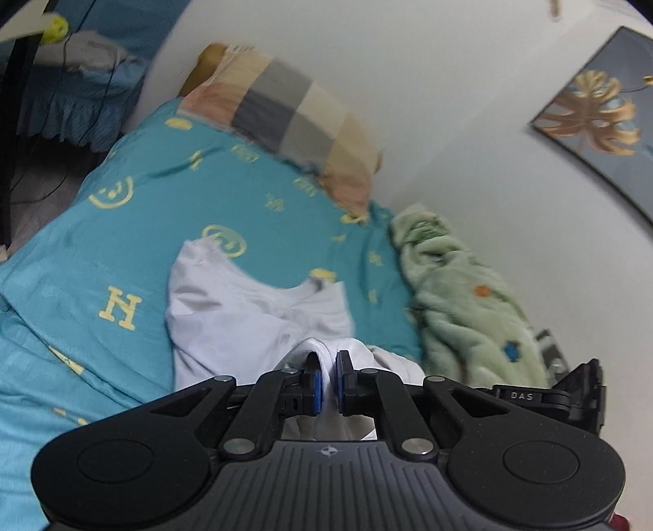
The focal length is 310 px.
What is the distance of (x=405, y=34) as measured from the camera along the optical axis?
89.4 centimetres

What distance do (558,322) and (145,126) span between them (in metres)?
1.264

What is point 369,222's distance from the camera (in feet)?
3.385

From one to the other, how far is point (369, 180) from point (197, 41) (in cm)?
87.5

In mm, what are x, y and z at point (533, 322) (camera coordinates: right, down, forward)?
(661, 121, 818)

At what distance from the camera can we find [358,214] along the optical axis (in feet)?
3.284

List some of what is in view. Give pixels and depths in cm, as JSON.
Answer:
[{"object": "white T-shirt", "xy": [241, 315], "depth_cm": 33.2}, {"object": "checked pillow", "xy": [294, 119], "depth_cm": 86.2}, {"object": "pale green fleece blanket", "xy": [465, 294], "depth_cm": 67.4}, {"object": "teal bedsheet", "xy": [123, 253], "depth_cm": 32.0}]

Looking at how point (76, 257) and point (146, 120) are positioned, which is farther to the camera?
point (146, 120)

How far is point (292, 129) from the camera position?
0.861m

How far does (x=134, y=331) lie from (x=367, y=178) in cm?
97.6

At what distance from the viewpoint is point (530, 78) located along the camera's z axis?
38.93 inches

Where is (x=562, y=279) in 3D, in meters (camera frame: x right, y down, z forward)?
(0.753, -0.019, 0.769)

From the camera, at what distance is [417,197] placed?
140.6cm

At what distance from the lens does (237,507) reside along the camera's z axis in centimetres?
4.1

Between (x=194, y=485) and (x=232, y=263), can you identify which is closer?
(x=194, y=485)

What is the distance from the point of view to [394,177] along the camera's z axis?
142.1 centimetres

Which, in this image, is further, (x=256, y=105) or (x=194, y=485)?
(x=256, y=105)

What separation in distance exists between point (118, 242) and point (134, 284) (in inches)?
2.83
